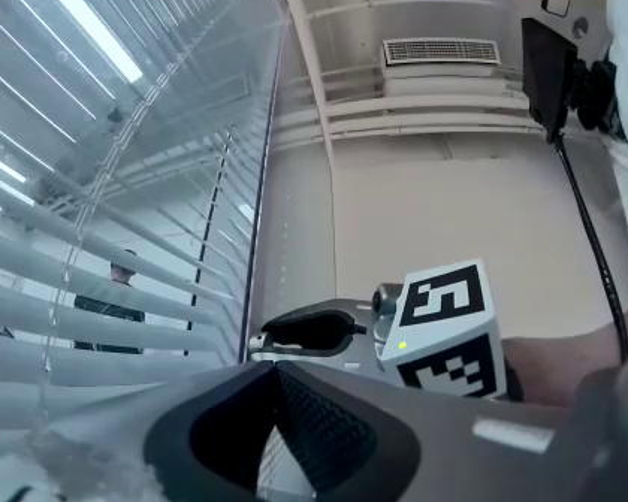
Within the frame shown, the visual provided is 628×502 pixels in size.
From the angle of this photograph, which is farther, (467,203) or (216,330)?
(467,203)

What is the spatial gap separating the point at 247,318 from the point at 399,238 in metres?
1.618

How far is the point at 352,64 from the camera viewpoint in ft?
5.731

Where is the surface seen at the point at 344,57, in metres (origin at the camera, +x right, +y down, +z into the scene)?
(0.354, -1.739, 1.686)

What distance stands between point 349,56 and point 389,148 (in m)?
0.927

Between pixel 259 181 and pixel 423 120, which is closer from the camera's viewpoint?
pixel 259 181

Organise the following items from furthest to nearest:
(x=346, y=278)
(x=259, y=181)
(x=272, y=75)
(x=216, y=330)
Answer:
(x=346, y=278), (x=272, y=75), (x=259, y=181), (x=216, y=330)

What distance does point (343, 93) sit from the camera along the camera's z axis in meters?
1.820

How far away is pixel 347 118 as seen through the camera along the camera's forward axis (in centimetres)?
165.8

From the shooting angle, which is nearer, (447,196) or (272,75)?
(272,75)

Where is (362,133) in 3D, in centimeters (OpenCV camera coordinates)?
(41.9, -94.1, 172.2)

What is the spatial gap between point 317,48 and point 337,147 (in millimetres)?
935

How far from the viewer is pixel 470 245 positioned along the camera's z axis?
62.48 inches

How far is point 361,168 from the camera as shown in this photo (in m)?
1.929

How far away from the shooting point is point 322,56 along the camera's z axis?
5.532 feet

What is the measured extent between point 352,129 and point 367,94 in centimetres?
51.1

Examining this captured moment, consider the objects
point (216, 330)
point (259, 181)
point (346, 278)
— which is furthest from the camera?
point (346, 278)

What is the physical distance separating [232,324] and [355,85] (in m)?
2.233

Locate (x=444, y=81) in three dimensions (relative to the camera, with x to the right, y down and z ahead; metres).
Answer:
(1.057, -1.259, 1.410)

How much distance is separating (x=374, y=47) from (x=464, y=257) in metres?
1.882

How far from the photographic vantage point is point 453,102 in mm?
1459

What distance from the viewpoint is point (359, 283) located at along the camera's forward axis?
1.567m

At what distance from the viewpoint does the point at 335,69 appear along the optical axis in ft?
5.895
